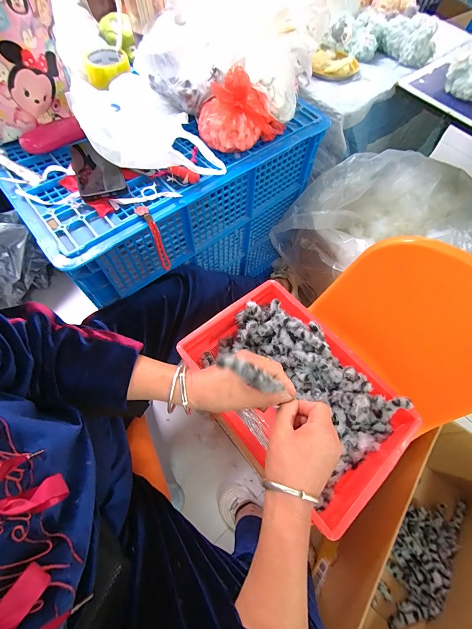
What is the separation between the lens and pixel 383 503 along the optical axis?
543 mm

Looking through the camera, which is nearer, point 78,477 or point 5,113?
point 78,477

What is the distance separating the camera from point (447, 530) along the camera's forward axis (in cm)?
68.7

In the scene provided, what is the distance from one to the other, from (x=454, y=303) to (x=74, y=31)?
3.132ft

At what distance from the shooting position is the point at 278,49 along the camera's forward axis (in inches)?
21.81

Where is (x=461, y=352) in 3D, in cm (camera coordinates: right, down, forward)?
(34.2, 5.9, 41.8)

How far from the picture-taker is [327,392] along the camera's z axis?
1.646ft

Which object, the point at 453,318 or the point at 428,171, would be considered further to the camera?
the point at 428,171

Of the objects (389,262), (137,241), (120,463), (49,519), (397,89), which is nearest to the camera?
(49,519)

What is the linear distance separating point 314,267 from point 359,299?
10.29 inches

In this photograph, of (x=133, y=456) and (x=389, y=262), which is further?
(x=133, y=456)

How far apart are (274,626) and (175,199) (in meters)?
0.562

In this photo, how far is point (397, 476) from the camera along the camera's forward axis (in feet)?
1.815

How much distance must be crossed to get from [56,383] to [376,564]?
592 mm

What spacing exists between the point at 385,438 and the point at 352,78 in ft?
2.702

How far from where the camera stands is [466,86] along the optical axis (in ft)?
1.916

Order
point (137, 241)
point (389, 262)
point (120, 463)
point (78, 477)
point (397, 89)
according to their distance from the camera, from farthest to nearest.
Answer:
point (397, 89) → point (137, 241) → point (389, 262) → point (120, 463) → point (78, 477)

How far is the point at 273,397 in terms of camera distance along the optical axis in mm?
338

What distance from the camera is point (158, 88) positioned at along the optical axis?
0.530 meters

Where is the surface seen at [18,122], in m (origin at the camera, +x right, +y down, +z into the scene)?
(-0.413, -0.365, 0.522)

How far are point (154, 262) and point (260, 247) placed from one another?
1.281ft

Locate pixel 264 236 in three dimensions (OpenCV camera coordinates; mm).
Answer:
(86, -232, 822)

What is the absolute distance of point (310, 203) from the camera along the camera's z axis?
2.343 feet
